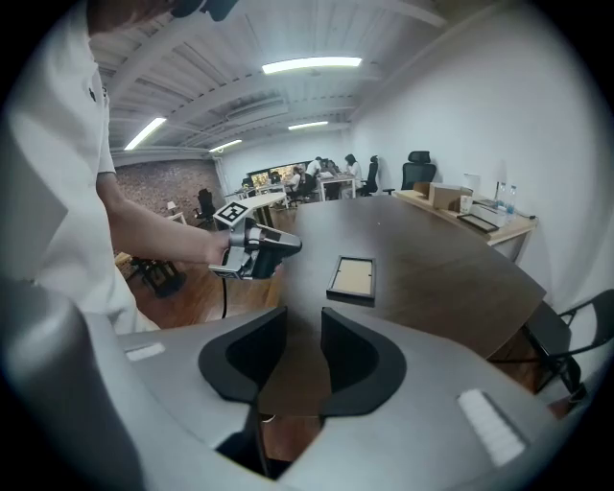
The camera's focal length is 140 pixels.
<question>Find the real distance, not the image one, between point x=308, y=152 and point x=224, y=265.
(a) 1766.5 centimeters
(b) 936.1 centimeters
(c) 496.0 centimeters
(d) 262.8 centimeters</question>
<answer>(c) 496.0 centimeters</answer>
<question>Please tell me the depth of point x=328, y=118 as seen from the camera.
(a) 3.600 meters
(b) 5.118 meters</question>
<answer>(a) 3.600 meters</answer>
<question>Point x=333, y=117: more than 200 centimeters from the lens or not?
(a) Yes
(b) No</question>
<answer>(a) Yes</answer>
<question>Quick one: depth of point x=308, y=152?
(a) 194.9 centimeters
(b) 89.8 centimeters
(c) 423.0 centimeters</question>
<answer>(c) 423.0 centimeters</answer>
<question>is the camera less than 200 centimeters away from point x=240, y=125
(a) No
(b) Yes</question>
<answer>(a) No</answer>
